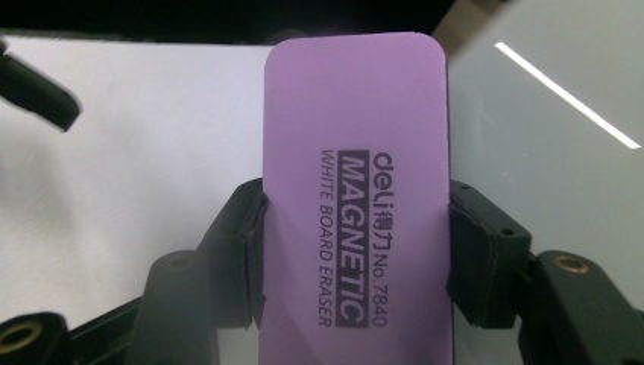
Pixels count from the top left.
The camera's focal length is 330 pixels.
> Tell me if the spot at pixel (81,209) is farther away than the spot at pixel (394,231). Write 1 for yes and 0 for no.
1
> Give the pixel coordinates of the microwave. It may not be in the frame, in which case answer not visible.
not visible
